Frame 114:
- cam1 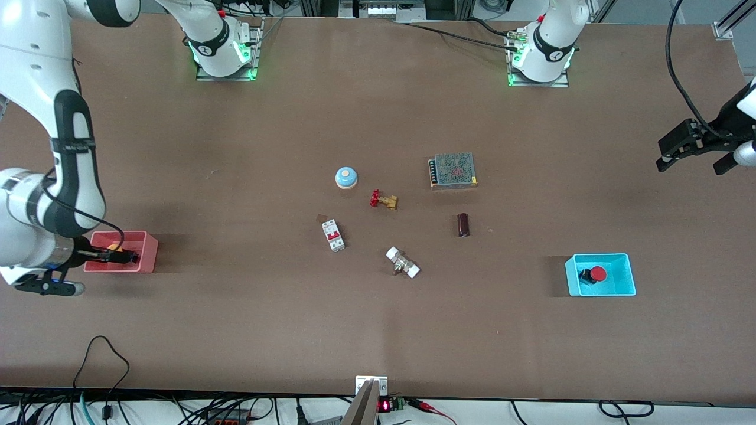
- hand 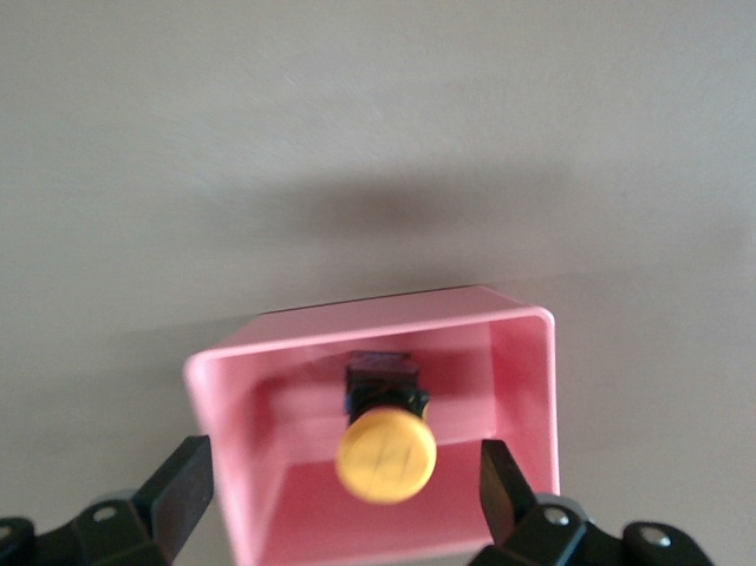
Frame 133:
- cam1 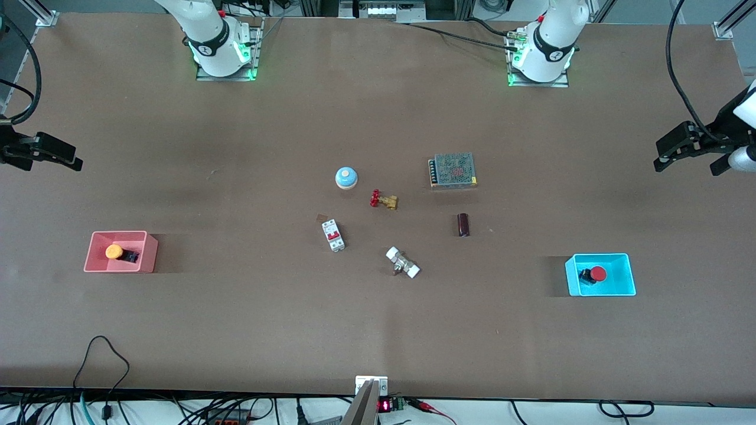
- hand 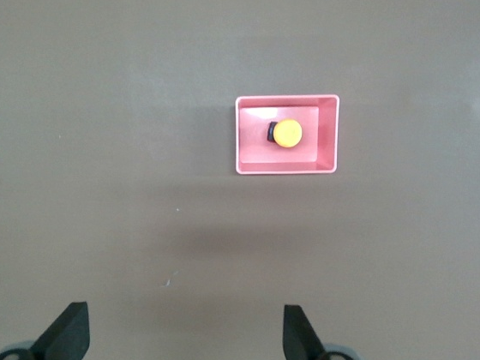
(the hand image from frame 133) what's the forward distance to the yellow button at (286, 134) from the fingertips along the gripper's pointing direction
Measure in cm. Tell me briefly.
30.4 cm or so.
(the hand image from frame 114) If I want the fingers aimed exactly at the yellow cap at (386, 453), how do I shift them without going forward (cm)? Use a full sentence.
The offset is 1.3 cm to the right and 0.7 cm down.
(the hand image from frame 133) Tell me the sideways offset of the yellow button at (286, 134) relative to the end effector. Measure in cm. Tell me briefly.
Best guess: 11.7 cm to the right.
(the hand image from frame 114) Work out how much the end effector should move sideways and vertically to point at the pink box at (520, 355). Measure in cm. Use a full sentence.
Move 7.9 cm to the right and 1.8 cm up to align with the pink box at (520, 355).
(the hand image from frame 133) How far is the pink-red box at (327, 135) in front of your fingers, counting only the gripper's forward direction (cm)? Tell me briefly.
Around 35.0 cm to go.
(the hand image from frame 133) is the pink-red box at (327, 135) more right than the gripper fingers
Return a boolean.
True
